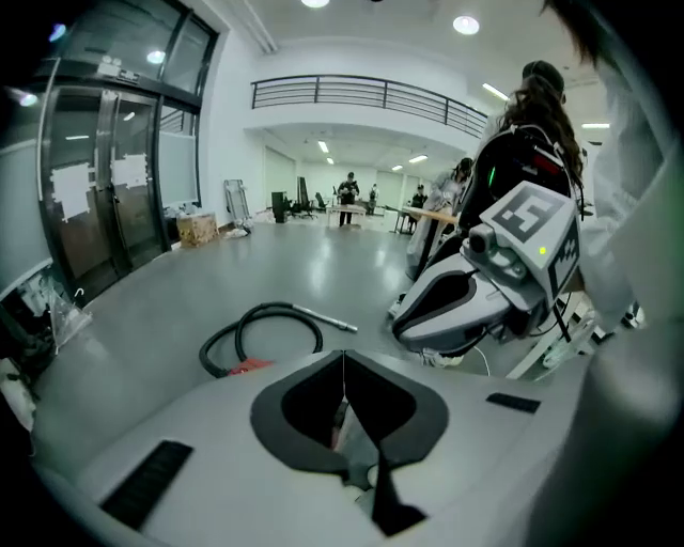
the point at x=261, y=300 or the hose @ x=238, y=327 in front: The hose @ x=238, y=327.
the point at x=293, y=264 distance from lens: 1.825 m.
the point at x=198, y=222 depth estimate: 2.043 m.
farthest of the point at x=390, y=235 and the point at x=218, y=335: The point at x=390, y=235.
